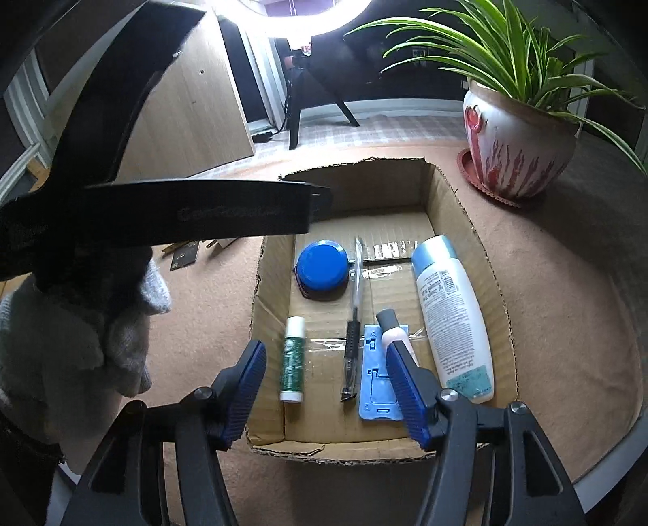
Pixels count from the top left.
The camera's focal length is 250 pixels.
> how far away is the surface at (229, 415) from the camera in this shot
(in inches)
2.7 inches
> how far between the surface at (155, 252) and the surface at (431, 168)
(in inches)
16.1 inches
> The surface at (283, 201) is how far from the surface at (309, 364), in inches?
6.0 inches
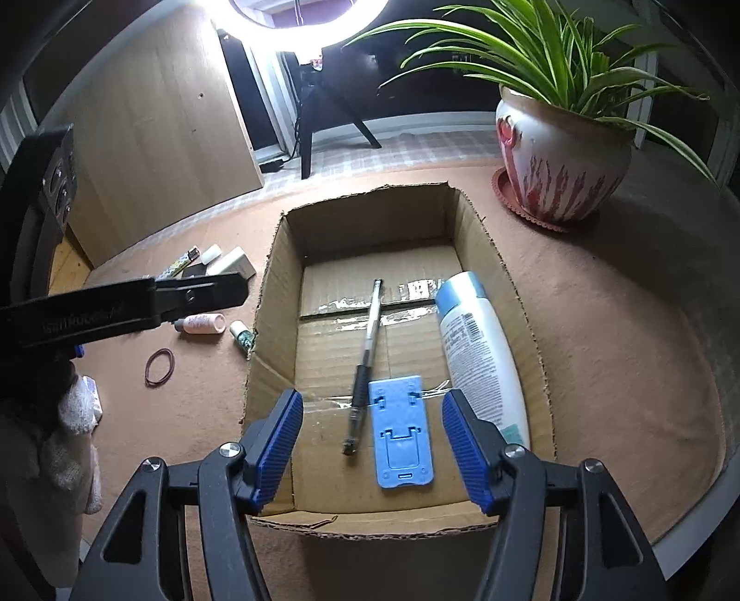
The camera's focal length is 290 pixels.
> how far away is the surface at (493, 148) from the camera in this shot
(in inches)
15.7 inches
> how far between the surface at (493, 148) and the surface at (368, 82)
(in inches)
10.9 inches
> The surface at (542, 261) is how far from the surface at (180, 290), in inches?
11.9 inches
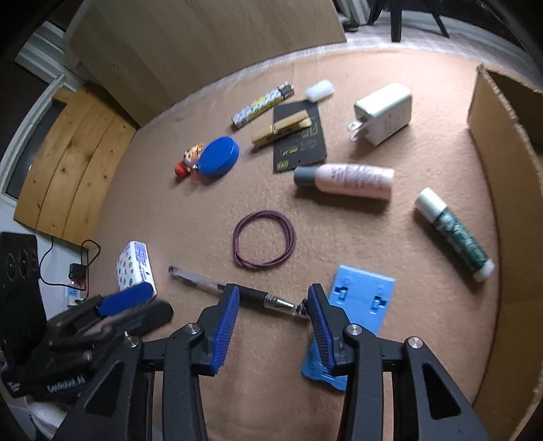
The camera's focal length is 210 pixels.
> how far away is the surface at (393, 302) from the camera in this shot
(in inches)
4.3 inches
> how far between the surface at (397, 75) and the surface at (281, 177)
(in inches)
7.3 inches
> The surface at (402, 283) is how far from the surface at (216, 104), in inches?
13.1 inches
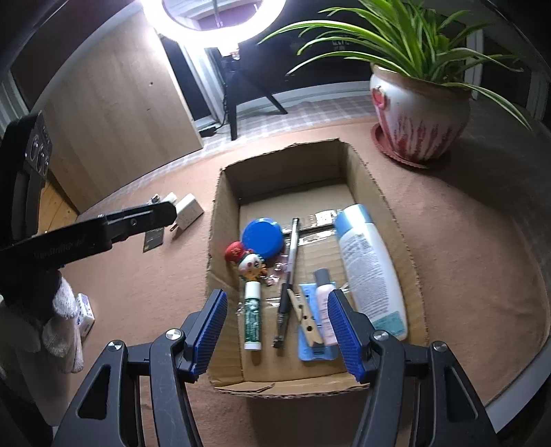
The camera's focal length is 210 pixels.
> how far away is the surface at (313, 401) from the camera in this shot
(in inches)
6.2 inches
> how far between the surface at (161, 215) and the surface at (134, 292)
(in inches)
8.9 inches
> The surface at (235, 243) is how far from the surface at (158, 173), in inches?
15.0 inches
